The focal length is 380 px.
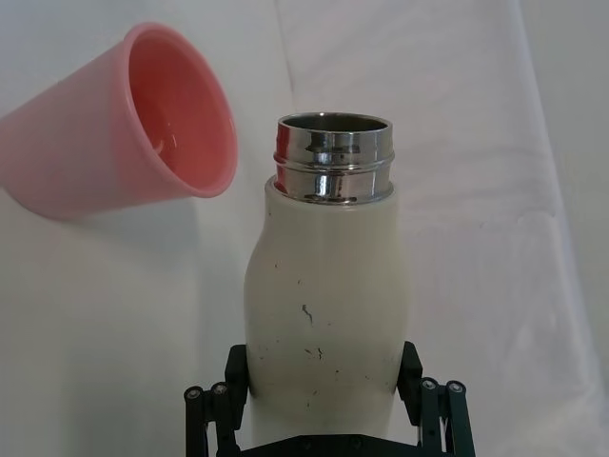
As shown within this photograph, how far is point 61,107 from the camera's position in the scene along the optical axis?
13.2 cm

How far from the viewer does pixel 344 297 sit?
12.3 centimetres

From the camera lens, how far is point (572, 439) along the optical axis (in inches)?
16.79

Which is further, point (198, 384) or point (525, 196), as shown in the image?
point (525, 196)

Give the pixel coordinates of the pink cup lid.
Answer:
[143,129]

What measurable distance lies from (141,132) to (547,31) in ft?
1.743

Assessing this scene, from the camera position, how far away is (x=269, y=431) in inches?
6.07

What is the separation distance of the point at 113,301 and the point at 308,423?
119 millimetres

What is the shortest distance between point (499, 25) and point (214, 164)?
1.408 feet

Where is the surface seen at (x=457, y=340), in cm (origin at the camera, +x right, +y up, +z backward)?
(18.7, -13.2, -46.6)

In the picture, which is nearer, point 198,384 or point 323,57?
point 198,384

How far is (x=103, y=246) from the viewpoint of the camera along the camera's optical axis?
0.639ft

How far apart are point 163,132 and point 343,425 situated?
154 mm

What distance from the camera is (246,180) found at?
0.361 meters

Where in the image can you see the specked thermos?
(324, 309)

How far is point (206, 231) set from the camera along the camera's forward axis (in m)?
0.283

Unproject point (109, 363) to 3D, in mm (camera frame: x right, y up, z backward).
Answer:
(-98, -64, -184)

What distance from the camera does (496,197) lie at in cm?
44.2

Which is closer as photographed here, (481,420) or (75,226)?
(75,226)
